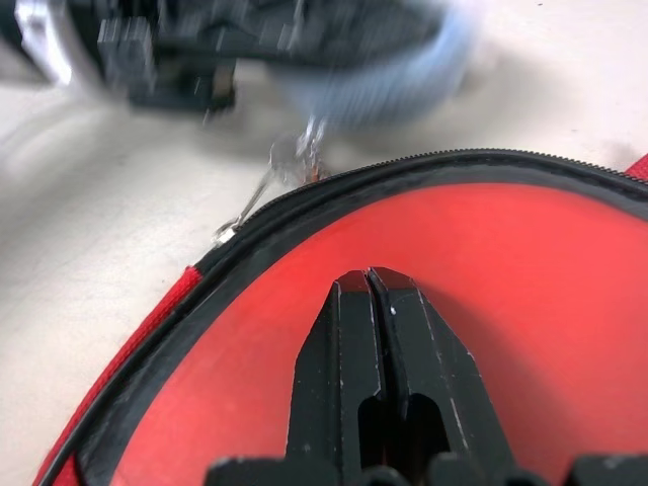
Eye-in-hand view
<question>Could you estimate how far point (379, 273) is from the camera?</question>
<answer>93 millimetres</answer>
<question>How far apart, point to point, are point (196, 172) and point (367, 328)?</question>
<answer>119 millimetres</answer>
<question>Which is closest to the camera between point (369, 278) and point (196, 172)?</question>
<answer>point (369, 278)</answer>
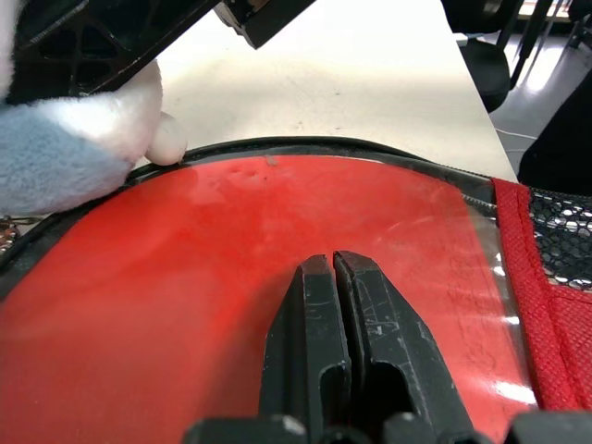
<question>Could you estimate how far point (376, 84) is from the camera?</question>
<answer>246 millimetres</answer>
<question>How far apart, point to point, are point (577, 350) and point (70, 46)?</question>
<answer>152 millimetres</answer>
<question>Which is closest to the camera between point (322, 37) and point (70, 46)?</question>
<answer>point (70, 46)</answer>
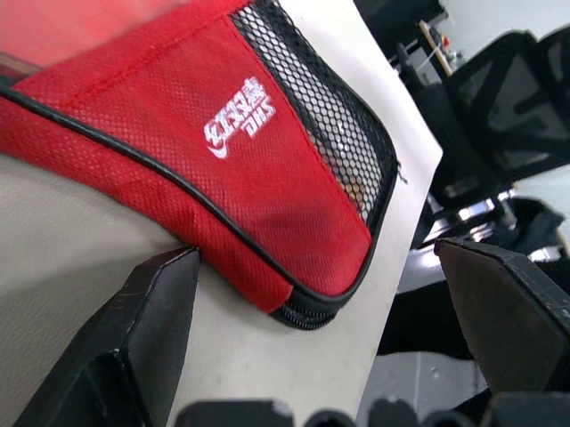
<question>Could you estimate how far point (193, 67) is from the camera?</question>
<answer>117 millimetres</answer>
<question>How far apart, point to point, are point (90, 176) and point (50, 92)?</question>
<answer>21 millimetres</answer>
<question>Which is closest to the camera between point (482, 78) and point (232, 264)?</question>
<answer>point (232, 264)</answer>
